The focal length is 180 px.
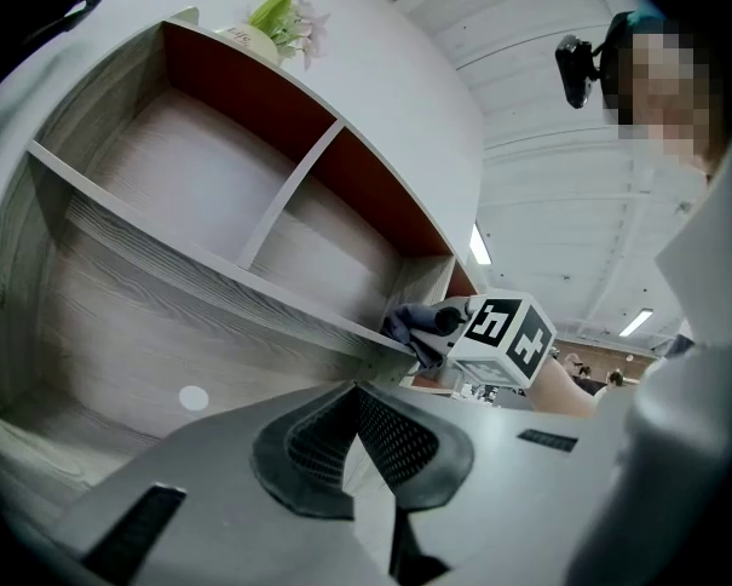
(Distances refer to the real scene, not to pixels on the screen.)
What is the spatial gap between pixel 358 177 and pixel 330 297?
0.21 meters

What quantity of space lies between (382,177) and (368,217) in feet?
0.39

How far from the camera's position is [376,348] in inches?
15.44

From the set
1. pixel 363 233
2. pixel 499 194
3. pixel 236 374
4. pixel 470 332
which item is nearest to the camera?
pixel 470 332

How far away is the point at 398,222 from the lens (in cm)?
33.2

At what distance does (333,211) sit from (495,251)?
313.2 cm

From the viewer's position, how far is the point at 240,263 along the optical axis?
13.3 centimetres

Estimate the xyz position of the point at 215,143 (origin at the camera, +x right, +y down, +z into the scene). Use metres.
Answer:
(-0.227, -0.230, 0.178)

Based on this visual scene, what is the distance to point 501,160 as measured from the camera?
4.290 ft

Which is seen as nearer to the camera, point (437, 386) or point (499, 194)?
point (437, 386)

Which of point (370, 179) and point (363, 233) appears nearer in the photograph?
point (370, 179)

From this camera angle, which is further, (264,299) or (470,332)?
(264,299)

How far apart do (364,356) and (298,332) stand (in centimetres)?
17.1

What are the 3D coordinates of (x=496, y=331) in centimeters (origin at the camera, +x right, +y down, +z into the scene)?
(11.8, 3.4, 14.4)

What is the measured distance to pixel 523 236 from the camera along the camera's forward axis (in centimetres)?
201.0

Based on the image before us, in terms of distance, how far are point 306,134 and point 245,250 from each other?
19.5 centimetres

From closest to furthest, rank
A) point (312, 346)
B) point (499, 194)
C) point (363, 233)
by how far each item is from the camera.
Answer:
point (312, 346)
point (363, 233)
point (499, 194)

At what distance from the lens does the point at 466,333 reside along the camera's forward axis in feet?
0.59

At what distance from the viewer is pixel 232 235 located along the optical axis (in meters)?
0.23

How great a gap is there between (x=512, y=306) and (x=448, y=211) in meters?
0.54

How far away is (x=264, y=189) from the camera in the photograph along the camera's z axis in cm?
24.1

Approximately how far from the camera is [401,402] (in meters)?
0.08

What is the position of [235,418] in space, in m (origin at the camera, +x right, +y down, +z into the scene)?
(-0.052, 0.051, 0.055)
